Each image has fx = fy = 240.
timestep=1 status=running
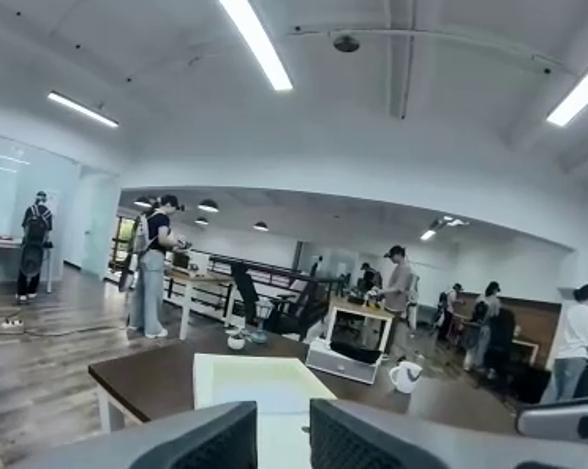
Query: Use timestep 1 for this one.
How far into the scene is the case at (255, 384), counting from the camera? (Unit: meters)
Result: 0.53
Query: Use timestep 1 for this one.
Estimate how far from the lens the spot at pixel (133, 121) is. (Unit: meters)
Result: 4.32
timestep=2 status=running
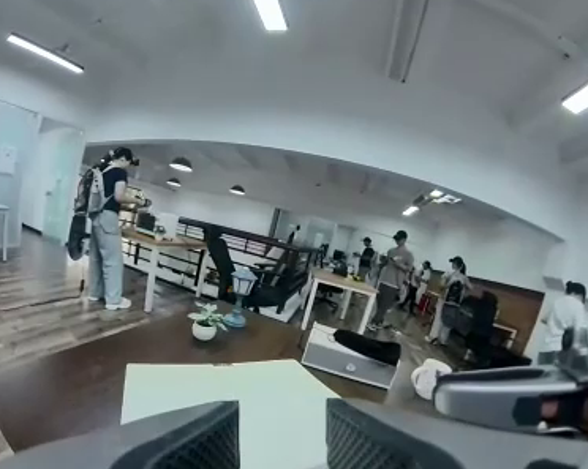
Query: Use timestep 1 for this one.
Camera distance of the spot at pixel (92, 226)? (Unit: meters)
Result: 4.33
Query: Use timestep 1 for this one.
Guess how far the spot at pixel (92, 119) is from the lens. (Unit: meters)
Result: 3.59
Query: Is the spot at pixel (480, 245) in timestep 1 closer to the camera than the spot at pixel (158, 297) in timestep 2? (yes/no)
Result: No
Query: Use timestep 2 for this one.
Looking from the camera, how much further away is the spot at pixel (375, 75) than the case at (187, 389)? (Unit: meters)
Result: 2.47
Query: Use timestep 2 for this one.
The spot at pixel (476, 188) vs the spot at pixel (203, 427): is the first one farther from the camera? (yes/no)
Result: Yes
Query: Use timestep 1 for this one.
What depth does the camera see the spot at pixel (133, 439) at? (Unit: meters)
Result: 0.05
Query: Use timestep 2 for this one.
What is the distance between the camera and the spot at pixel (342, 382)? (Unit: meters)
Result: 0.51
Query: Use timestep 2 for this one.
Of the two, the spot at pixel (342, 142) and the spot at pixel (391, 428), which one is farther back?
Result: spot at pixel (342, 142)
